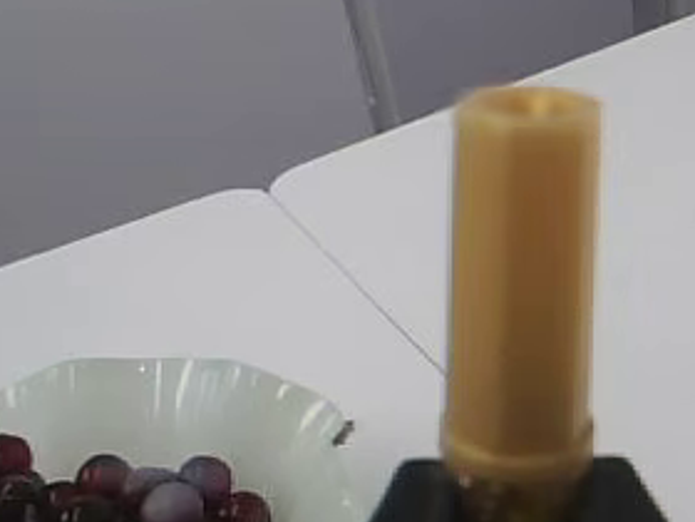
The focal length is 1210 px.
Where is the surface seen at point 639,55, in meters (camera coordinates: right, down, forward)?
(0.193, -0.137, 0.791)

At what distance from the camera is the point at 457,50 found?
1279mm

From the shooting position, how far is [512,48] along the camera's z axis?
1.316m

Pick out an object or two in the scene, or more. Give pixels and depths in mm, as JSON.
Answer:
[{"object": "glue", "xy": [520, 274], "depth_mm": 99}]

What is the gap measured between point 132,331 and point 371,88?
2.233 ft

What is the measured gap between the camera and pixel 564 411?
0.337ft

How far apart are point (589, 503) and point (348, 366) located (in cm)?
42.8

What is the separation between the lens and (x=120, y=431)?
460mm

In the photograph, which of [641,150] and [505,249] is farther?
[641,150]

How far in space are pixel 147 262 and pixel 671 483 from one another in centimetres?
35.7

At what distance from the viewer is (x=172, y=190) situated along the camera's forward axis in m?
1.238

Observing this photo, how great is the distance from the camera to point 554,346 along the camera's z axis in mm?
101

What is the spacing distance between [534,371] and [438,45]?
1188 millimetres

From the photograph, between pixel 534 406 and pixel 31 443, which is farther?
pixel 31 443

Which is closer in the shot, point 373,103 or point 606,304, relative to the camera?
point 606,304

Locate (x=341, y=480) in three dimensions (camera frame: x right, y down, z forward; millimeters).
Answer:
(-2, 69, 389)

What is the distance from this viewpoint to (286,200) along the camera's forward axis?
717mm

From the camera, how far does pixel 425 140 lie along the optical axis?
2.442 ft
